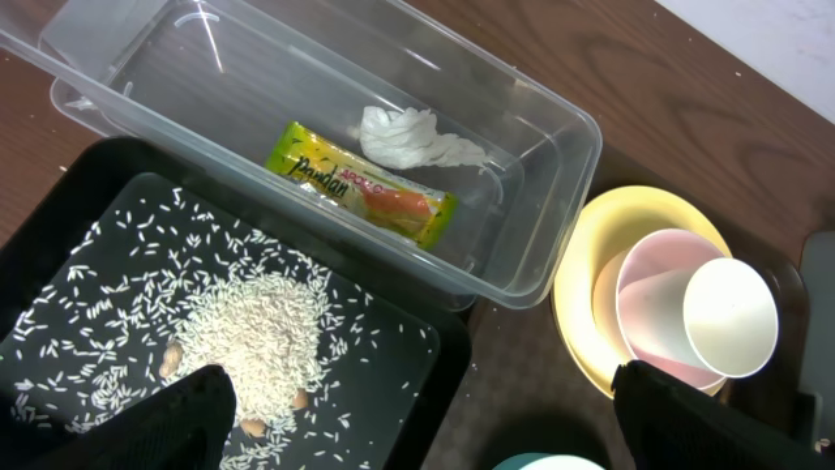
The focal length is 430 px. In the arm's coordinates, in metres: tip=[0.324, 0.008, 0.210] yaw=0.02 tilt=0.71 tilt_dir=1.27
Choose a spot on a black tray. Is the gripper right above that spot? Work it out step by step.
Black tray: at (59, 255)
Going straight down, the gripper lands at: (339, 345)
Gap right in the picture: about -0.179 m
Gap up in the picture: about 0.055 m
Picture right, in the arm's axes = (cos(yaw), sin(yaw)) = (cos(0.02), sin(0.02)) = (1.000, 0.020)
Picture up, in the arm's axes = (-sin(yaw), cos(yaw)) = (-0.020, 1.000)
Move = gap right * picture right + gap up * picture up = -0.179 * (1.000, 0.020) + 0.055 * (-0.020, 1.000) = (-0.180, 0.051) m
New position = tip + move = (0.324, 0.008) + (-0.180, 0.051) = (0.144, 0.059) m
Distance to move = sqrt((-0.180)^2 + 0.051^2) = 0.187 m
Lined up (within 0.02 m)? 0.187 >= 0.02, so no
